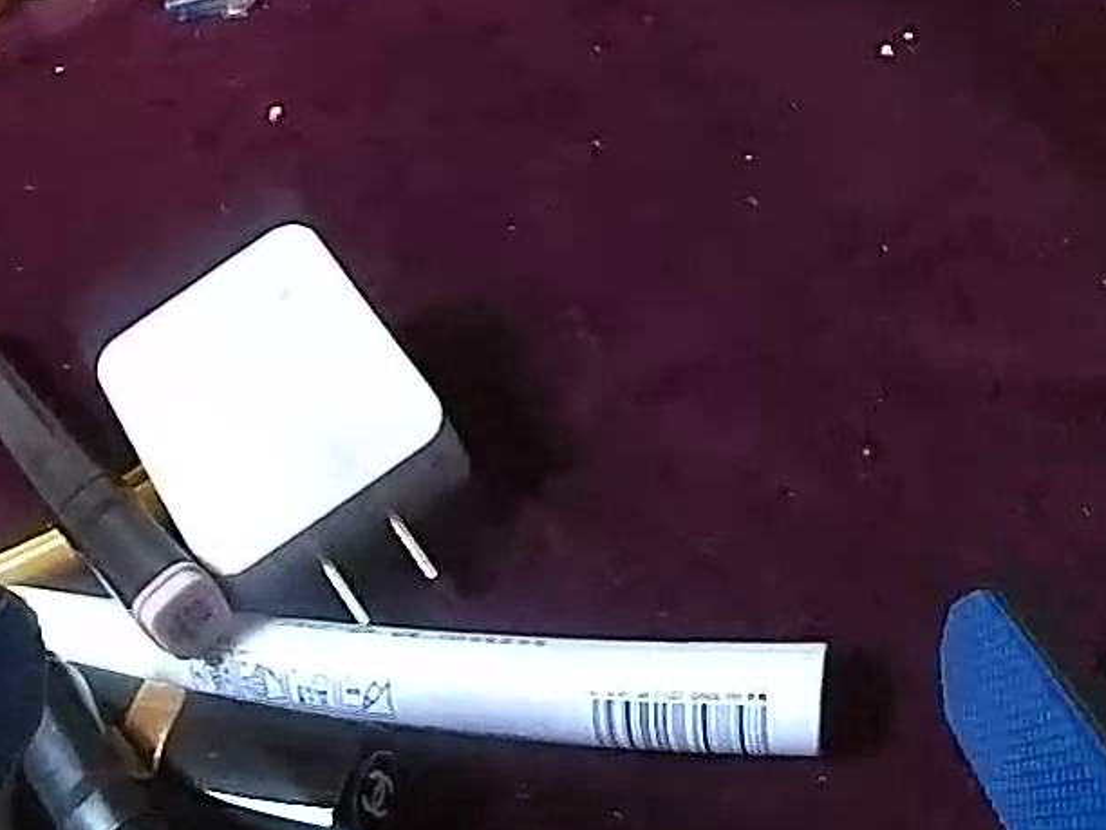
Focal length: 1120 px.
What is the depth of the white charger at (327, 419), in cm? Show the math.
Physical span ≈ 4.4 cm
Endpoints: (174, 526), (411, 362)
Span in the image = √((411 - 174)² + (526 - 362)²) = 288 px
Distance from the camera = focal length × physical span / span in the image = 1120 × 4.4 / 288 = 17.1 cm
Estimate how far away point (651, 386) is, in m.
0.182
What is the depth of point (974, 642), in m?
0.102
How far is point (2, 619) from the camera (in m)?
0.098
